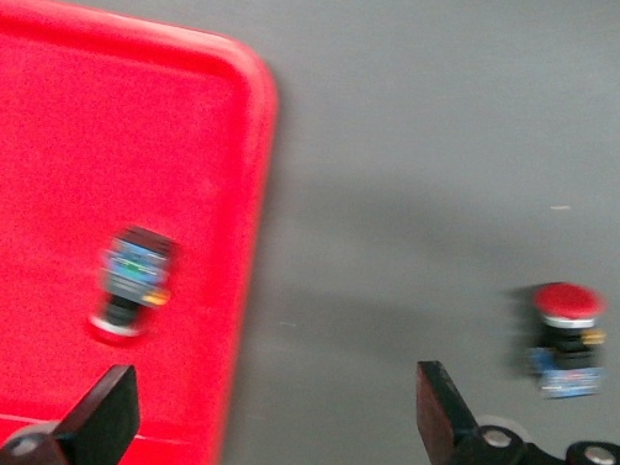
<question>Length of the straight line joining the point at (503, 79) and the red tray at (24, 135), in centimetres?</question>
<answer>approx. 31 centimetres</answer>
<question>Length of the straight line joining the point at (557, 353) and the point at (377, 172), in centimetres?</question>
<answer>approx. 18 centimetres</answer>
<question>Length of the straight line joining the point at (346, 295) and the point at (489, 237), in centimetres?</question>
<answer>approx. 11 centimetres</answer>
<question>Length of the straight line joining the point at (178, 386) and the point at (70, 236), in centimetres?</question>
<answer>approx. 14 centimetres</answer>
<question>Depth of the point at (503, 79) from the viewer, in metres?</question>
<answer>approx. 0.30 metres</answer>
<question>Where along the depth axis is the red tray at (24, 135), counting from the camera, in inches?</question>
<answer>approx. 12 inches</answer>
